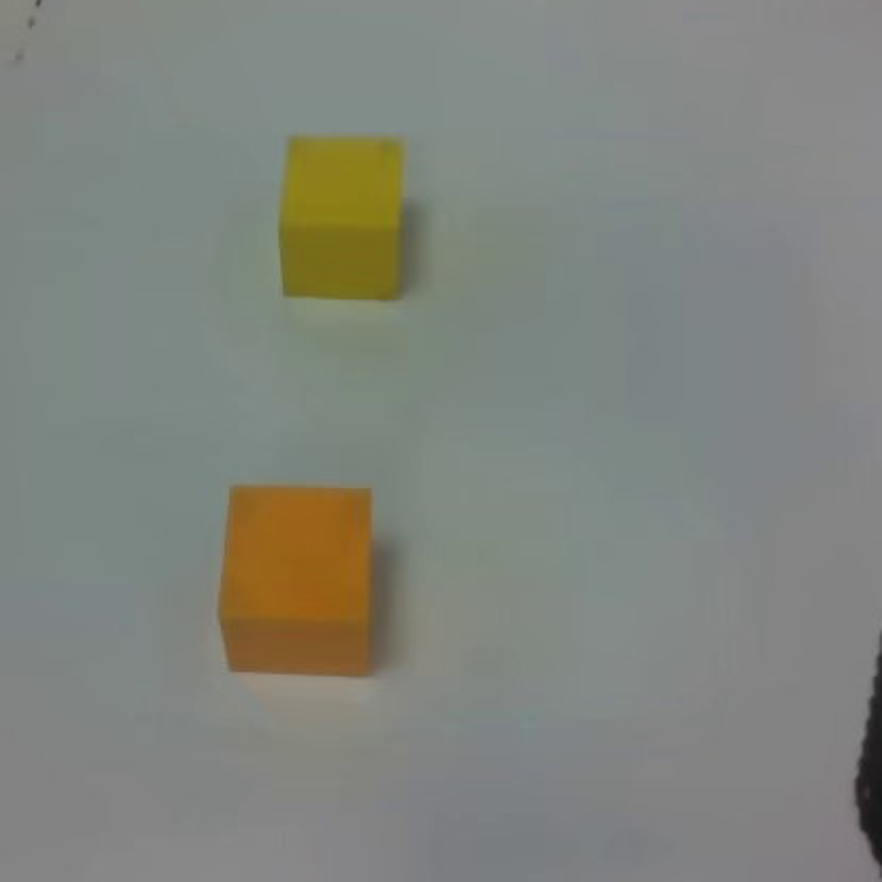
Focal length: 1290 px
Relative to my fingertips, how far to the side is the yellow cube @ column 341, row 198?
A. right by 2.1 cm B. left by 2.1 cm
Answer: A
